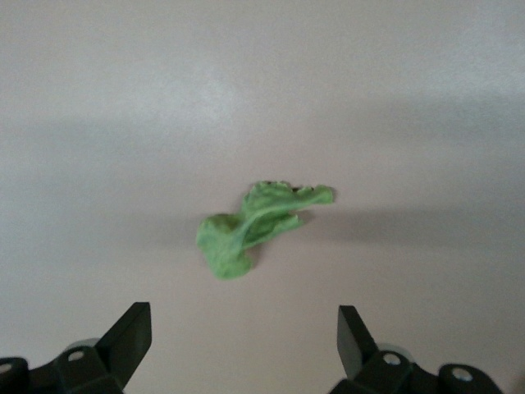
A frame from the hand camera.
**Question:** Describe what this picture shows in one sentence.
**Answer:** A piece of green, leafy lettuce lies on a plain, pale surface, with two black gripper fingers at the bottom edge of the view.

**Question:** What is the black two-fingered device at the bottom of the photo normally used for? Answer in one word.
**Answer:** Gripping

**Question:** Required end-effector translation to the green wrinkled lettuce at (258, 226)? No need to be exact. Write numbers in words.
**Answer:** right: zero centimetres; up: three centimetres; forward: eleven centimetres

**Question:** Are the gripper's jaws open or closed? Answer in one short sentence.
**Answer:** The gripper is open.

